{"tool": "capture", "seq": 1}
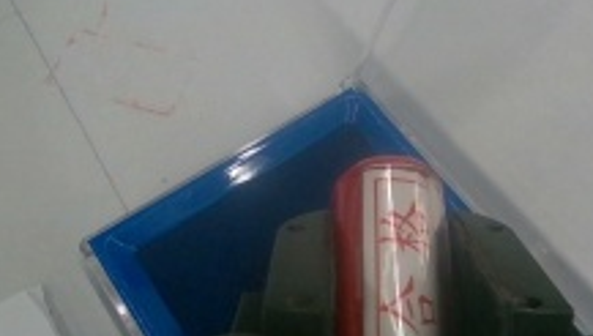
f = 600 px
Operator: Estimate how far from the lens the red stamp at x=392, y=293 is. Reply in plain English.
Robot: The estimated depth of the red stamp at x=392, y=293 from the camera is 88 mm.
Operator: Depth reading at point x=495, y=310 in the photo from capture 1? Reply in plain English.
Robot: The picture puts point x=495, y=310 in the photo from capture 1 at a depth of 73 mm.
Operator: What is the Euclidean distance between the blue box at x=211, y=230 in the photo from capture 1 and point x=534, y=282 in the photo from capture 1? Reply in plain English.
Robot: The estimated distance from point x=534, y=282 in the photo from capture 1 to the blue box at x=211, y=230 in the photo from capture 1 is 90 mm.
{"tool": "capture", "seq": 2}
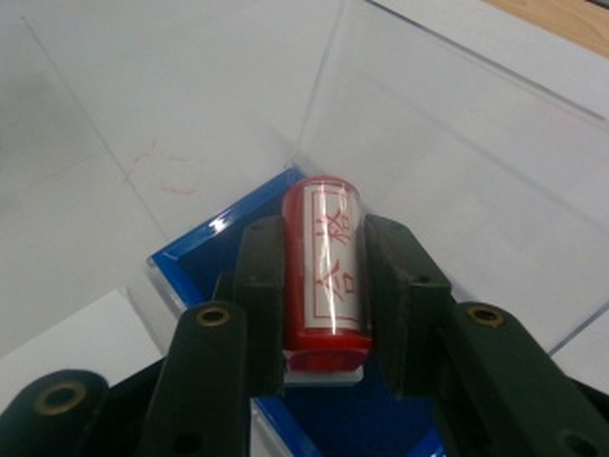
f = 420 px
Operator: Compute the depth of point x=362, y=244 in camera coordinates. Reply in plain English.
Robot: The camera is separated from point x=362, y=244 by 98 mm.
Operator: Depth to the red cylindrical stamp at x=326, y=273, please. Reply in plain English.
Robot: In this image, the depth of the red cylindrical stamp at x=326, y=273 is roughly 90 mm.
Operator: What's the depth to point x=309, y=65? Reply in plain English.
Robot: From the viewpoint of this photo, point x=309, y=65 is 287 mm away.
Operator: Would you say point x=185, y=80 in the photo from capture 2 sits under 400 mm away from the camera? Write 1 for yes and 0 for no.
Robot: 1
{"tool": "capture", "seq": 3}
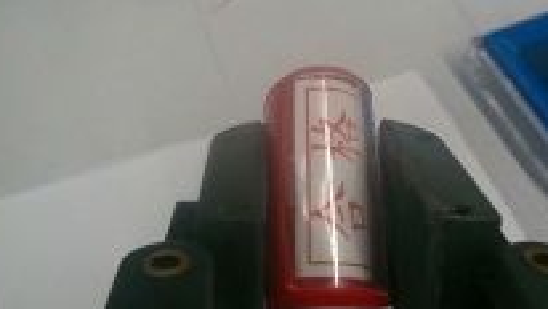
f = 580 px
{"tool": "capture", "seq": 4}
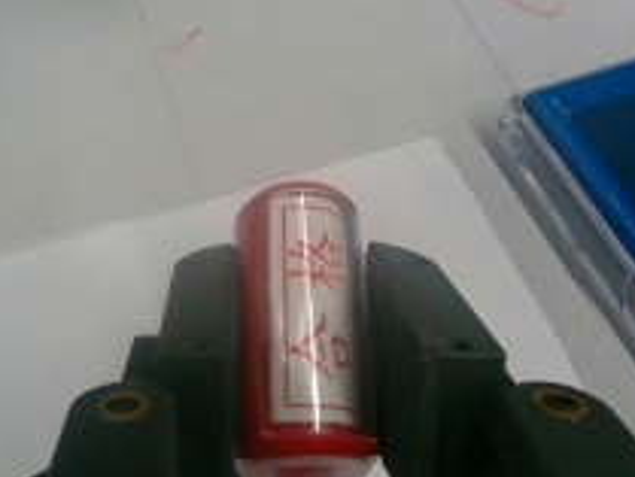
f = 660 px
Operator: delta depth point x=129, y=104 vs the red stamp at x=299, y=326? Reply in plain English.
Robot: In this image, point x=129, y=104 is behind the red stamp at x=299, y=326 by roughly 88 mm.
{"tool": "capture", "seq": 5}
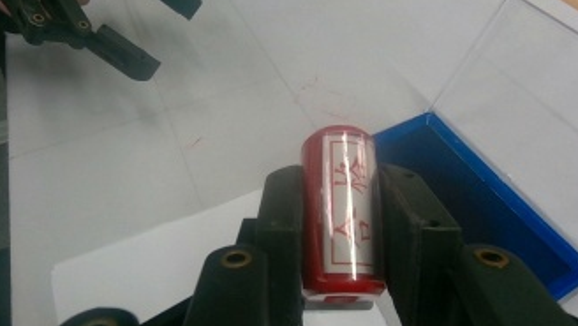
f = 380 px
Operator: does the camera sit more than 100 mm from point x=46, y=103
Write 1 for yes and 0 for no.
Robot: 1
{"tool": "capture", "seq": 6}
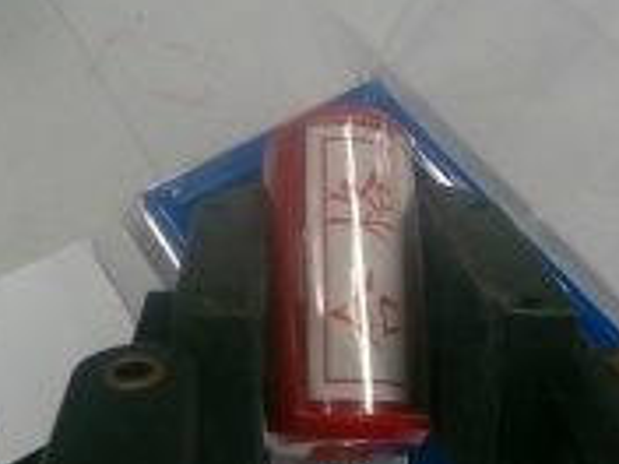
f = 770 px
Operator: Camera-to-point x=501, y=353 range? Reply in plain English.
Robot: The distance from the camera to point x=501, y=353 is 74 mm.
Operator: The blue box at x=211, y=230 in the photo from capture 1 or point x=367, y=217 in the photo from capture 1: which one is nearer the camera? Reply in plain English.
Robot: Between point x=367, y=217 in the photo from capture 1 and the blue box at x=211, y=230 in the photo from capture 1, the nearer to the camera turns out to be point x=367, y=217 in the photo from capture 1.
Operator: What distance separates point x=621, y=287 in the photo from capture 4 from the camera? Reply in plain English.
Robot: From the look of it, point x=621, y=287 in the photo from capture 4 is 156 mm from the camera.
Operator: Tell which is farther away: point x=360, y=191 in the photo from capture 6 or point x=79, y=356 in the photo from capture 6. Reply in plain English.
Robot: For point x=360, y=191 in the photo from capture 6 versus point x=79, y=356 in the photo from capture 6, the deeper object is point x=79, y=356 in the photo from capture 6.
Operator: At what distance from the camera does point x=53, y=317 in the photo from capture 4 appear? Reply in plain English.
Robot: The distance from the camera to point x=53, y=317 in the photo from capture 4 is 143 mm.
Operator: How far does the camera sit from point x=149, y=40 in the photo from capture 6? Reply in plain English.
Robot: From the look of it, point x=149, y=40 in the photo from capture 6 is 269 mm from the camera.
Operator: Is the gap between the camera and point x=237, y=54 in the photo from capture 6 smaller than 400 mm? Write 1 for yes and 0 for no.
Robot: 1
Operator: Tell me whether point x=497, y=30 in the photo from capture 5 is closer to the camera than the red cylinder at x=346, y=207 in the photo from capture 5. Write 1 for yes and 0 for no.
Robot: 0
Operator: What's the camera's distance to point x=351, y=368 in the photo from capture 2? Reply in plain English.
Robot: Seen from the camera, point x=351, y=368 in the photo from capture 2 lies at a depth of 93 mm.
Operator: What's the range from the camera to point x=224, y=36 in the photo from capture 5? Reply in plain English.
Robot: Measured from the camera, point x=224, y=36 in the photo from capture 5 is 343 mm away.
